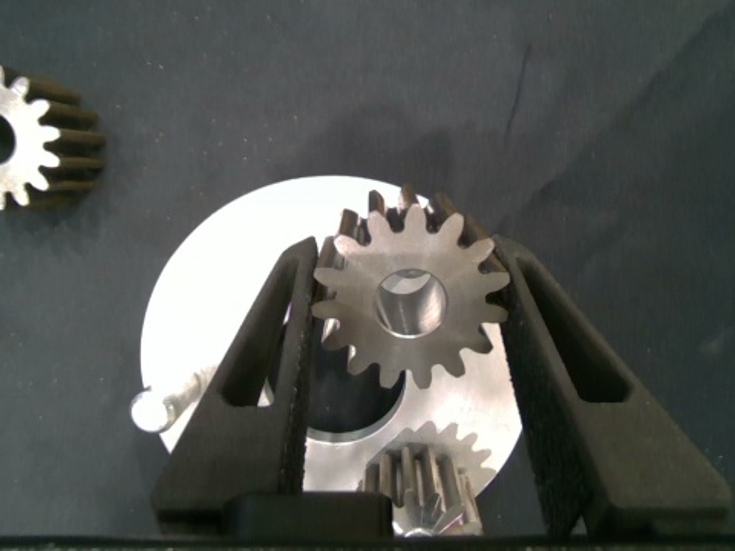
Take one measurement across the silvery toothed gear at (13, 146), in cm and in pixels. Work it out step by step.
Actual size ~ 3.7 cm
Edges: (13, 72), (13, 196)
Size in pixels = 196 - 72 = 124 px
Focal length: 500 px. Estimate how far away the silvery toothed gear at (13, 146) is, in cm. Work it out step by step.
Depth = focal length * actual size / size in pixels = 500 * 3.7 / 124 = 14.9 cm
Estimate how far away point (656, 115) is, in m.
0.157
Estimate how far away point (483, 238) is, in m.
0.101
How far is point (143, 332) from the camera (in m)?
0.182
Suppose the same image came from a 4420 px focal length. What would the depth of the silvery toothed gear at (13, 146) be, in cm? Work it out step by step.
Depth = focal length * actual size / size in pixels = 4420 * 3.7 / 124 = 131.9 cm
